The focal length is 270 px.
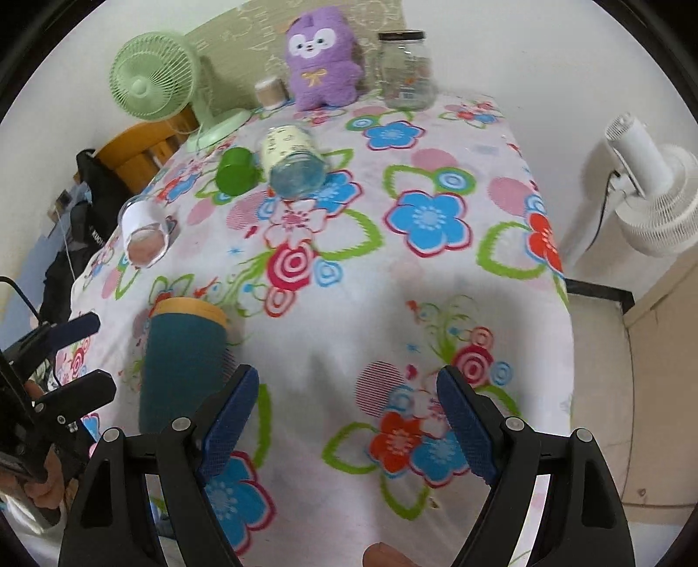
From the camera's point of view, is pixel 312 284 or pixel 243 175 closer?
pixel 312 284

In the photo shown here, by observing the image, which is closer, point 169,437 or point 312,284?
point 169,437

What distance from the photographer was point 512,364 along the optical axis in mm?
152

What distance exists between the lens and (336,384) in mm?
171

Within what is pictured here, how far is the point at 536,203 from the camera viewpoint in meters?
0.213

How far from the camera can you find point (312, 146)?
23.7cm

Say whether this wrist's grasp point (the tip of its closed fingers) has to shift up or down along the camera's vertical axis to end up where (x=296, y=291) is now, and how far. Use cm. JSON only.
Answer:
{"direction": "up", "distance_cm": 4.2}

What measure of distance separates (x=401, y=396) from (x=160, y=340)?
0.168m

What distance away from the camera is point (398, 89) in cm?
31.5

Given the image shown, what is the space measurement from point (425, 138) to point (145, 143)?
84.2 cm

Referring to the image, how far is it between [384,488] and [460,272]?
0.529 feet

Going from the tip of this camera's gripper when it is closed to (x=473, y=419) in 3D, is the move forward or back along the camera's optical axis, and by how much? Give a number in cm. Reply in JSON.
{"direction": "back", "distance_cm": 5.3}

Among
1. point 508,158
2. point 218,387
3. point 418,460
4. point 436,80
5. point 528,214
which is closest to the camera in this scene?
point 418,460

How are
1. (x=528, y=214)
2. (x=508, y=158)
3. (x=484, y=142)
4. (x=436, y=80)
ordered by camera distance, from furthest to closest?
1. (x=436, y=80)
2. (x=484, y=142)
3. (x=508, y=158)
4. (x=528, y=214)

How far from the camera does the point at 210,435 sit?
6.8 cm

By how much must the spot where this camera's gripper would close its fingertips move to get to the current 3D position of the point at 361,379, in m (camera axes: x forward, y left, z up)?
(0.041, -0.008, -0.016)

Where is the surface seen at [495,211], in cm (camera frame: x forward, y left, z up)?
(21.6, -14.0, 8.1)

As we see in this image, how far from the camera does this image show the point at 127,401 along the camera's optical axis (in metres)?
0.194

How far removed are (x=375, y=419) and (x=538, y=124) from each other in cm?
63.6

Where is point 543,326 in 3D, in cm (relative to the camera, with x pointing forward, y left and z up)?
(15.8, -14.4, -2.1)

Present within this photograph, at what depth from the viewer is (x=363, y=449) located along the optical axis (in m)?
0.147

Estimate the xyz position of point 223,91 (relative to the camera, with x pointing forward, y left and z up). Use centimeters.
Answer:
(46.2, 30.4, 50.9)

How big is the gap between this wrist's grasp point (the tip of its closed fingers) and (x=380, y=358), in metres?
0.049

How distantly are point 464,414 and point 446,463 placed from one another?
0.078 metres

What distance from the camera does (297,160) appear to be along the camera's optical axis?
0.748ft

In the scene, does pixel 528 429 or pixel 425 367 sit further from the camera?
pixel 425 367
